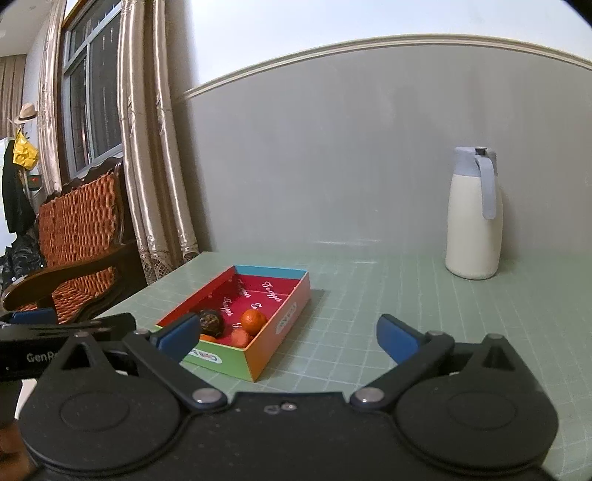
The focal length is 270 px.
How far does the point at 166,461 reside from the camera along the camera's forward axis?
3.5 centimetres

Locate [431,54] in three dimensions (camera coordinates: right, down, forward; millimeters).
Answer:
(337, -466, 460)

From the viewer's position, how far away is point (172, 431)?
4.3 cm

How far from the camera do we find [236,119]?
0.74 metres

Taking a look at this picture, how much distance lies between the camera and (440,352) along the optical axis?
74 mm

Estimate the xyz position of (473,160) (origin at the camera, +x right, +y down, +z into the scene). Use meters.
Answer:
(0.349, -0.172, 0.413)

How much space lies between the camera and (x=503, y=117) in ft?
1.43

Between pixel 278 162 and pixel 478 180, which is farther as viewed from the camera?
pixel 278 162

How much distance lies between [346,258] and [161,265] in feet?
1.95

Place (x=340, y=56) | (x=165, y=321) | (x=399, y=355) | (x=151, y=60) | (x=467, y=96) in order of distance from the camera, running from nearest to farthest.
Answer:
(x=399, y=355) < (x=165, y=321) < (x=467, y=96) < (x=340, y=56) < (x=151, y=60)

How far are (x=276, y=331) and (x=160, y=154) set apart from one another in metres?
0.73

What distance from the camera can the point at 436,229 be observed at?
0.61 metres

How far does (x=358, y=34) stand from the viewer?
523 mm

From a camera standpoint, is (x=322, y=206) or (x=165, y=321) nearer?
(x=165, y=321)

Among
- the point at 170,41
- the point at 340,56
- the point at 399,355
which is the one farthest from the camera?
the point at 170,41

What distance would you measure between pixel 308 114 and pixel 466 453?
2.406 feet

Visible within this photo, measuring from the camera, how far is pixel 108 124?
4.335 feet

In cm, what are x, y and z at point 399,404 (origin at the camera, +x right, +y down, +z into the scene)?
(2.5, 3.5, 5.2)

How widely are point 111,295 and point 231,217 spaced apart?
55.2 centimetres

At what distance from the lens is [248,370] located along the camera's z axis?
32.1 cm

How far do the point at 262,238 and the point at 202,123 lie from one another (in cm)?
43.0

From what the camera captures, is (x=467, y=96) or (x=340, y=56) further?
(x=340, y=56)

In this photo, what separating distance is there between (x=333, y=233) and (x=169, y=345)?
2.172ft
